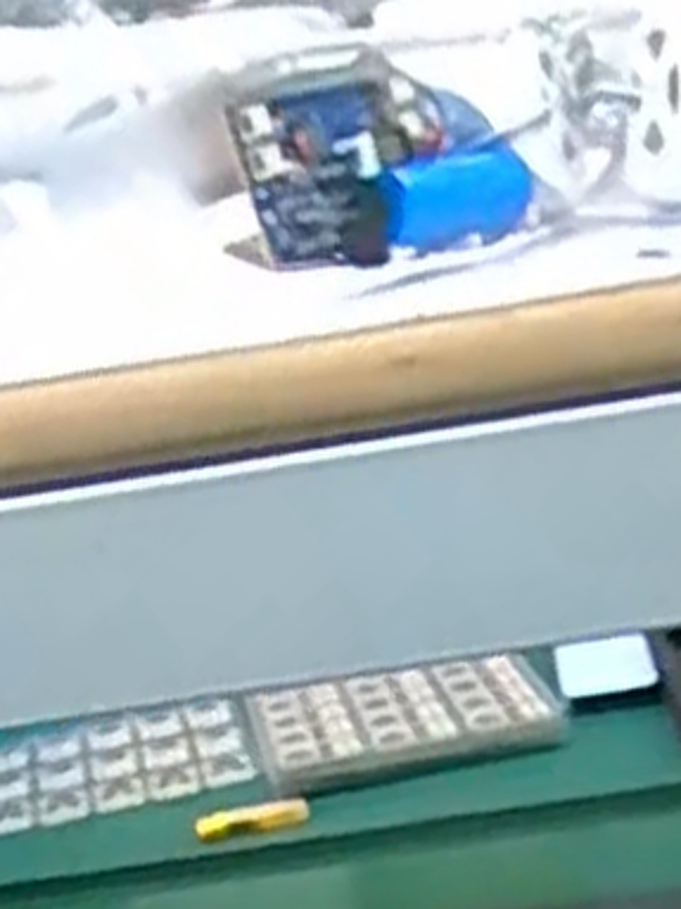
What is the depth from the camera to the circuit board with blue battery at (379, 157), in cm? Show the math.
Edges: (240, 165), (528, 167)
True span across the view ≈ 6.3 cm
Span in pixels = √((528 − 240)² + (167 − 165)²) = 288 px
Focal length ≈ 1770 px
Depth = focal length × true span ÷ span in pixels = 1770 × 6.3 ÷ 288 = 38.7 cm
